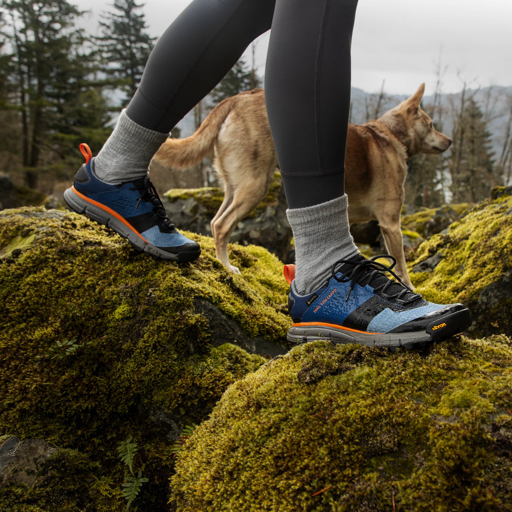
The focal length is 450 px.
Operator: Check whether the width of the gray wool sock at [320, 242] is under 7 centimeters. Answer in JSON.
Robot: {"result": false}
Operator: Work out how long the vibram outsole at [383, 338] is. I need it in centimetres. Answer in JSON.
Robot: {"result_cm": 25.8}
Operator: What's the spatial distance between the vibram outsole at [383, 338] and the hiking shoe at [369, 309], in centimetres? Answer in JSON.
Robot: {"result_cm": 4.6}
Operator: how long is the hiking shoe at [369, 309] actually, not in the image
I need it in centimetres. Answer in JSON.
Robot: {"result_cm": 27.1}
